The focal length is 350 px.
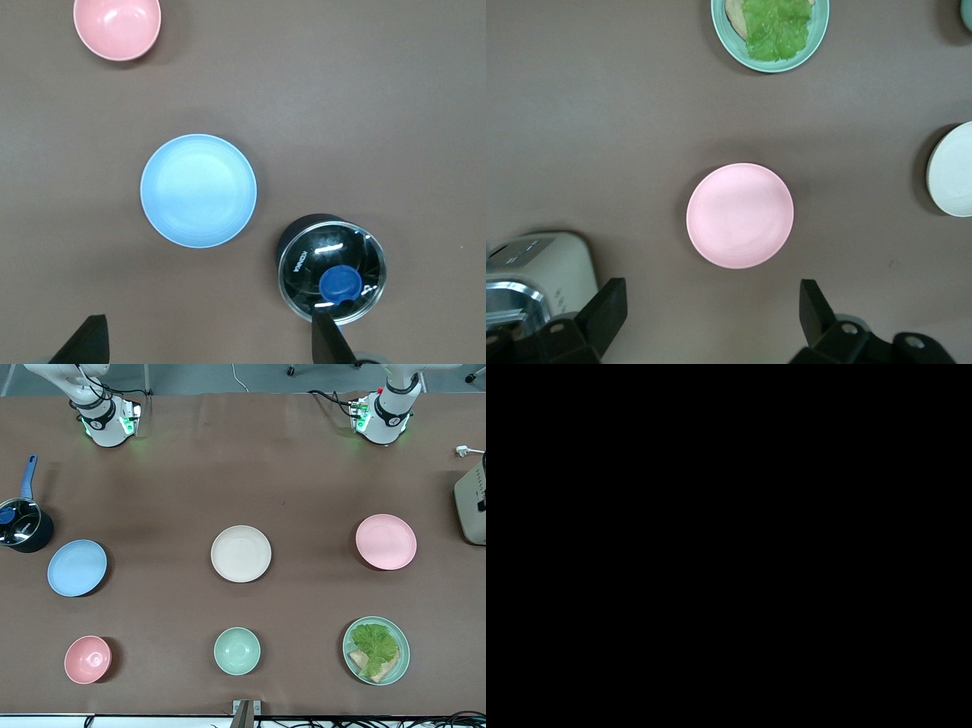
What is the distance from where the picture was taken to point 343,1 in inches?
23.27

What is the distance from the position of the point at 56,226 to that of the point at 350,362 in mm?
628

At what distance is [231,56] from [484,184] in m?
0.499

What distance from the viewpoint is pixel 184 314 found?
0.633 m

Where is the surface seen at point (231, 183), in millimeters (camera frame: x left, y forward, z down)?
(21, 610, 3)

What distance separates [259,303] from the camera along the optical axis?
2.079 ft

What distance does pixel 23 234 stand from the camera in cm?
61.5

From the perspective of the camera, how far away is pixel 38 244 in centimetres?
61.7

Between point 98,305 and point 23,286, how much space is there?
0.480 ft

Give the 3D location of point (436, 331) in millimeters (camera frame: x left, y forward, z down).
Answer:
(-361, 643, 280)

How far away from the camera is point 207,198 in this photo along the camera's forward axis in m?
0.612

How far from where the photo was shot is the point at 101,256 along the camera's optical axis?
621mm

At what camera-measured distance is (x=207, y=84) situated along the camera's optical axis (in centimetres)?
60.1

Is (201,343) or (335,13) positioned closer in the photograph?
(335,13)

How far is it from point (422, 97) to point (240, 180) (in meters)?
0.342

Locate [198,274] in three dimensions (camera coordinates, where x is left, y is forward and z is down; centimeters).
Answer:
(8.1, 62.8, 17.1)

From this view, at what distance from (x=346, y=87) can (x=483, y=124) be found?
9.76 inches

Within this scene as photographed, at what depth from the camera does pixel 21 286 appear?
2.042 feet

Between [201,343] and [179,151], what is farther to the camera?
[201,343]

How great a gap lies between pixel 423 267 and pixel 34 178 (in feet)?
2.367
